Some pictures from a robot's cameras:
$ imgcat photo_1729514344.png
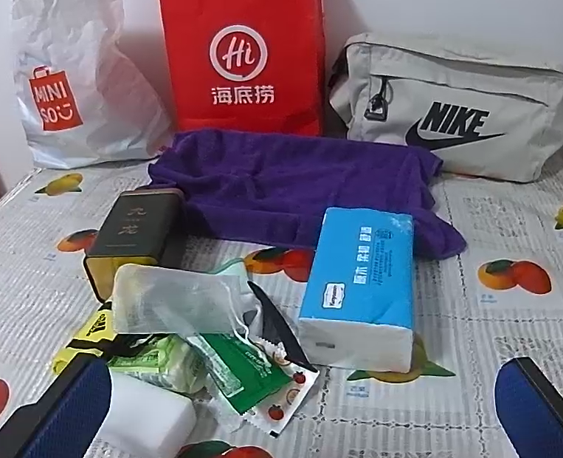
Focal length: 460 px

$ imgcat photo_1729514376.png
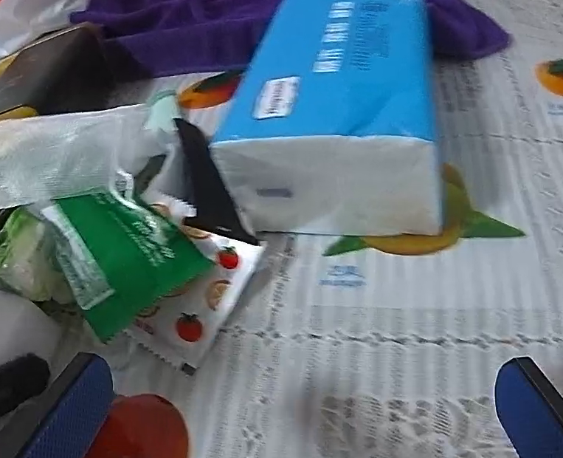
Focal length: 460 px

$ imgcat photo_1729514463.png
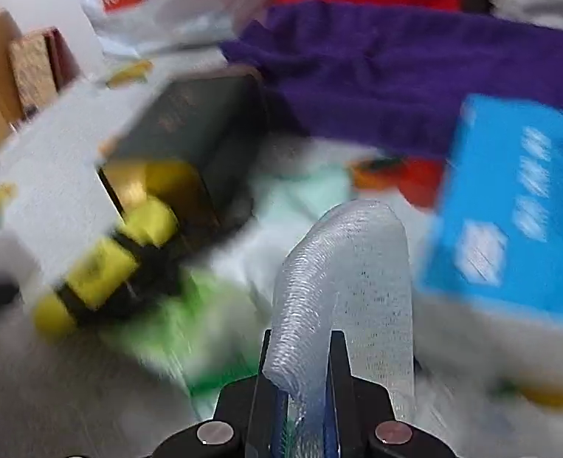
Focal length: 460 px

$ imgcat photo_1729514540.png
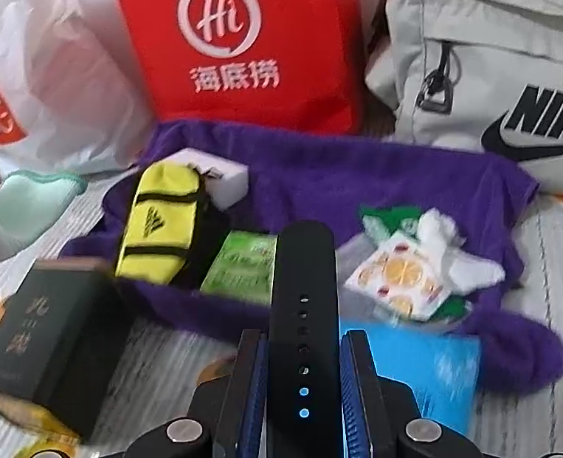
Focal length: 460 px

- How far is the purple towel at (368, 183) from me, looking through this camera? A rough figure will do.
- 412 millimeters
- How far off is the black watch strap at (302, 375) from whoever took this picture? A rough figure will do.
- 119 millimeters
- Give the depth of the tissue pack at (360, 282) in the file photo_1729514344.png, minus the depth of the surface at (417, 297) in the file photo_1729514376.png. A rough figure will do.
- 185 millimeters
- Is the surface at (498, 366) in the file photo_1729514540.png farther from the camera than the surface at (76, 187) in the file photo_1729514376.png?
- Yes
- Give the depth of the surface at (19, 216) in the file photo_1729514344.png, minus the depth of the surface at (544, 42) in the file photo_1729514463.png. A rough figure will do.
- 219 millimeters
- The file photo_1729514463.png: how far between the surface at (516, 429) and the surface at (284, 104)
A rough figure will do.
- 277 millimeters
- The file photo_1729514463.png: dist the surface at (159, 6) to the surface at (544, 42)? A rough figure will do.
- 433 millimeters
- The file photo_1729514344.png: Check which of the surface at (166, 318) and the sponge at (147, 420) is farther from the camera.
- The surface at (166, 318)
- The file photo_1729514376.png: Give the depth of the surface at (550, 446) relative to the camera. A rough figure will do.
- 73 millimeters
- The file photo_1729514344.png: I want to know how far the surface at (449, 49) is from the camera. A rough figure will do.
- 587 millimeters
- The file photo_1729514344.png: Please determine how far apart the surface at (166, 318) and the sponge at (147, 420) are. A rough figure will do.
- 82 millimeters
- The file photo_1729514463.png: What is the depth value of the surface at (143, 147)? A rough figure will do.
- 275 millimeters
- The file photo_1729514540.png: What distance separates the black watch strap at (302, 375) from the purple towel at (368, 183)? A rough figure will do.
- 313 millimeters
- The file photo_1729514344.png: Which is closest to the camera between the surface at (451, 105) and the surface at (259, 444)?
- The surface at (259, 444)
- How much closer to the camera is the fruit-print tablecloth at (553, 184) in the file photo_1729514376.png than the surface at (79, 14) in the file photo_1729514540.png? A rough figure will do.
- 297 millimeters
